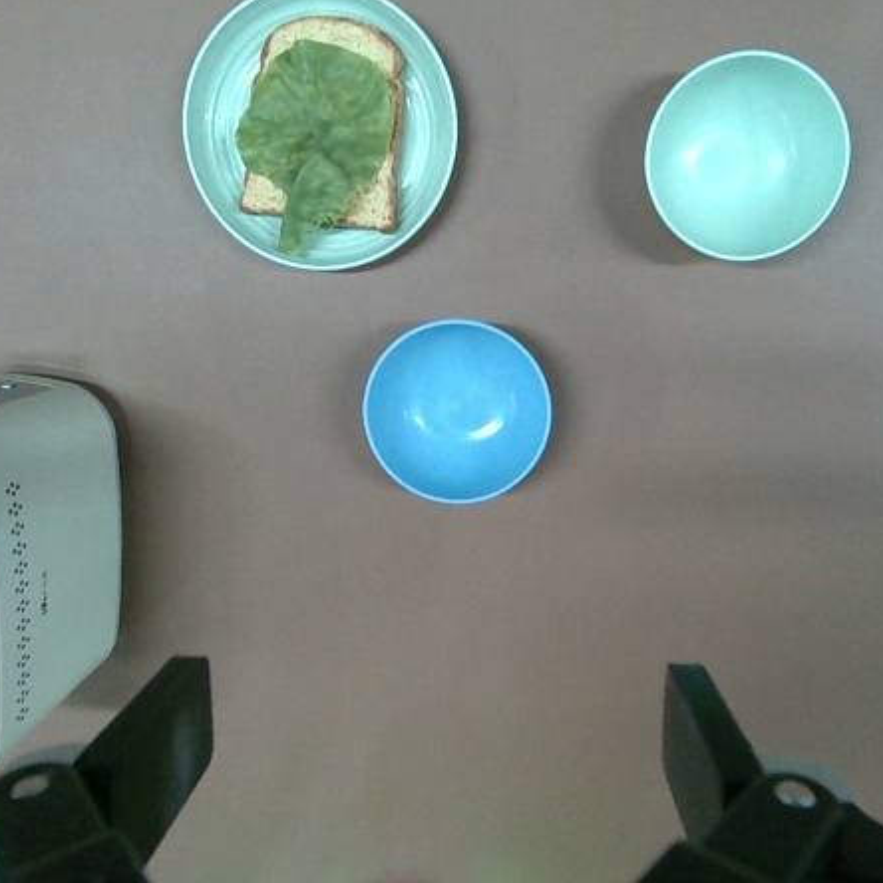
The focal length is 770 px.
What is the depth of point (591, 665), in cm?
64.2
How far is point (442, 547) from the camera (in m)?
0.631
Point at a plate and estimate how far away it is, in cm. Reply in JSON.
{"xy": [227, 66], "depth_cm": 55.3}
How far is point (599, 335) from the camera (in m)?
0.593
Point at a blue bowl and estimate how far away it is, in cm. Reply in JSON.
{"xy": [456, 404], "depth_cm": 59.9}
